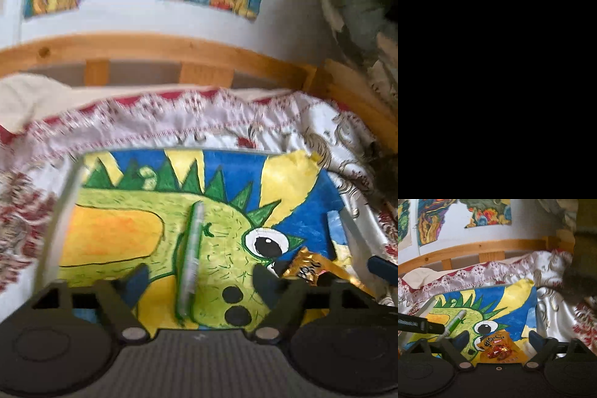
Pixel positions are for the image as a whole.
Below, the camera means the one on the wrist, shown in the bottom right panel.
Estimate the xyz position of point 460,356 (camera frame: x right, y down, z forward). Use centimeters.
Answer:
(-2.3, 3.6, 6.2)

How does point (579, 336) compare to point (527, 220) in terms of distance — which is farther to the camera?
point (527, 220)

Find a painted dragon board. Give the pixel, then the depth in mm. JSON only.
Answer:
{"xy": [510, 306], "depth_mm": 299}

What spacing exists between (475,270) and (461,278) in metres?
0.063

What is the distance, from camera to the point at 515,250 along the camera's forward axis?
1.654 feet

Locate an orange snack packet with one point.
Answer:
(499, 348)

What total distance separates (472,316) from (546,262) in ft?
0.919

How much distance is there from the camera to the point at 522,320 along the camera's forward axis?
0.785 ft

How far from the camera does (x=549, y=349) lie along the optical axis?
6.9 cm

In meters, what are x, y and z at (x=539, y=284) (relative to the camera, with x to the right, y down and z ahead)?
(0.112, -0.037, 0.294)

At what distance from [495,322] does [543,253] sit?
29.0cm

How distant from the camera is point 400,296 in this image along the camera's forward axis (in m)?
0.389

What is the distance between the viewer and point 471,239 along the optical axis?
0.523 m

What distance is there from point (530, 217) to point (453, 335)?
62.6 centimetres

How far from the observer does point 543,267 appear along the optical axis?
323 mm

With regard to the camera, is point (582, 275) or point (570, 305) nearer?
point (582, 275)

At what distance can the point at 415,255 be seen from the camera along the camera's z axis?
52.3cm

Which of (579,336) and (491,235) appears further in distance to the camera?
(491,235)

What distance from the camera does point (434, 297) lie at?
39.7 centimetres
